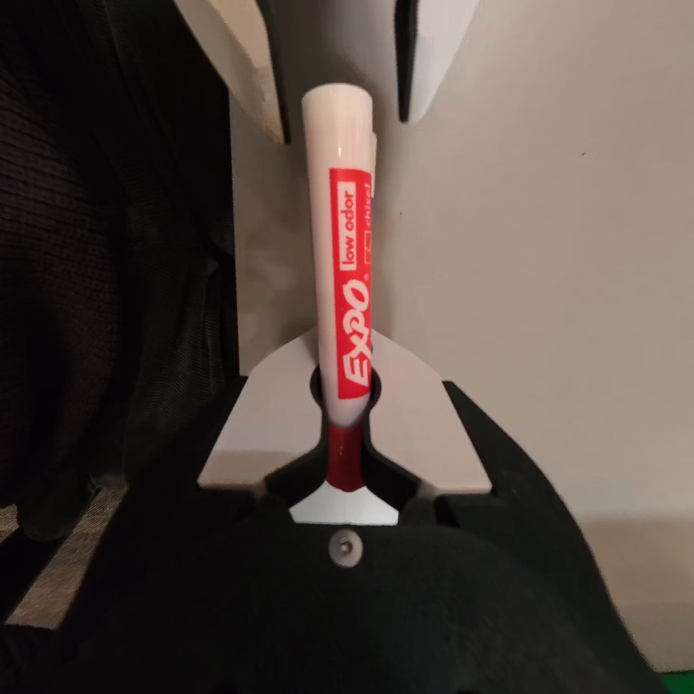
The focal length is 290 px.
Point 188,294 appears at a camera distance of 22 centimeters.
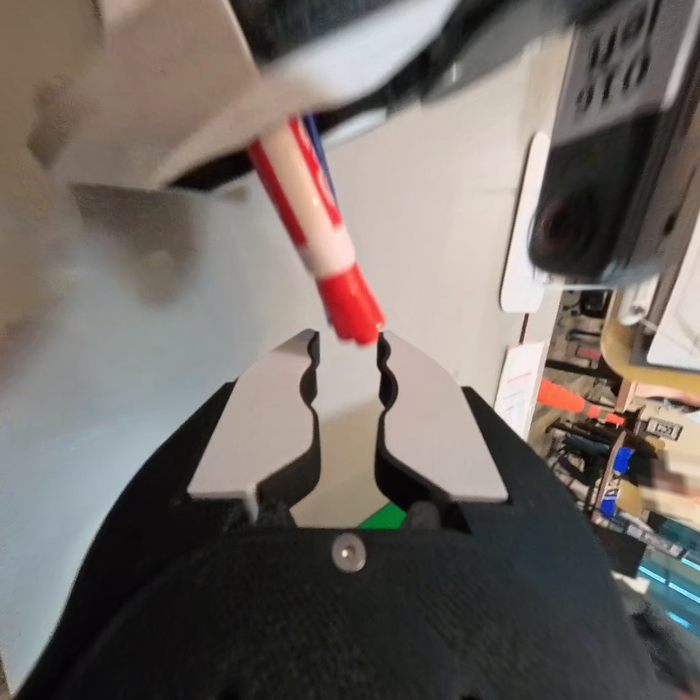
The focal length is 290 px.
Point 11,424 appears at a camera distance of 12 centimeters.
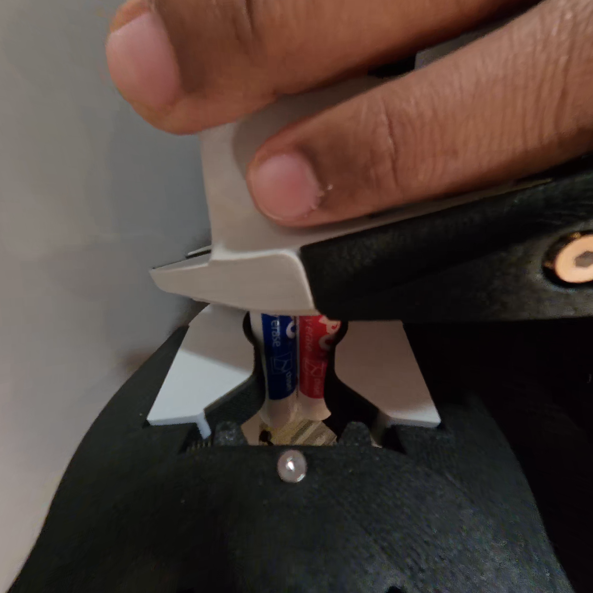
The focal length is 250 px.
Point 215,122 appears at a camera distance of 4 centimeters.
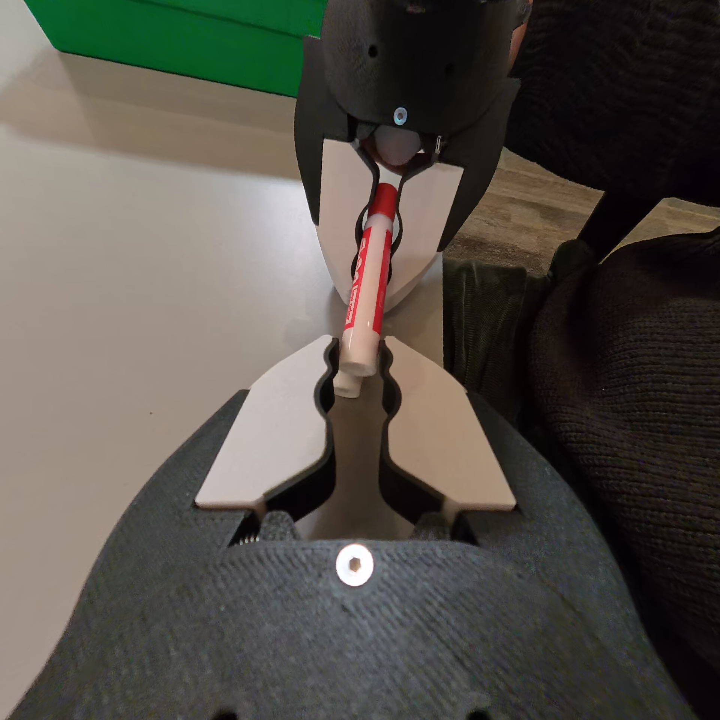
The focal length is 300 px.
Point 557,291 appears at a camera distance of 29 centimeters.
